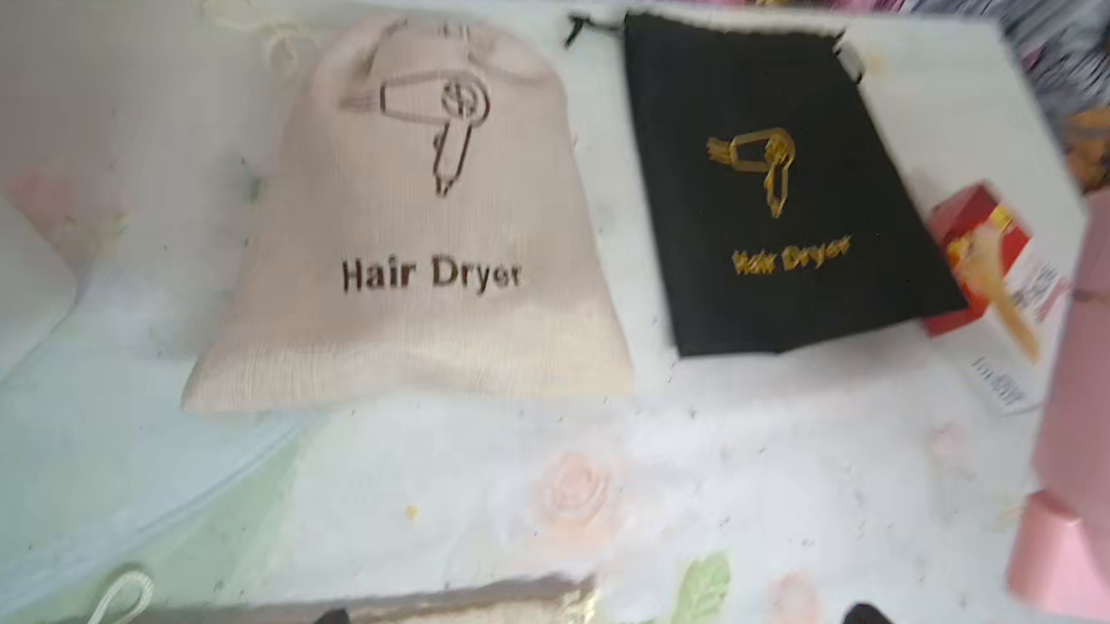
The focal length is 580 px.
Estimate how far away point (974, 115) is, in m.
0.564
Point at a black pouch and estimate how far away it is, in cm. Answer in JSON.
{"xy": [797, 251], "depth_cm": 42.1}
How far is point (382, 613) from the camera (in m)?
0.275
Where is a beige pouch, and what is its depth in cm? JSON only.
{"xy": [422, 268], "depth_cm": 25.7}
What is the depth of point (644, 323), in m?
0.371
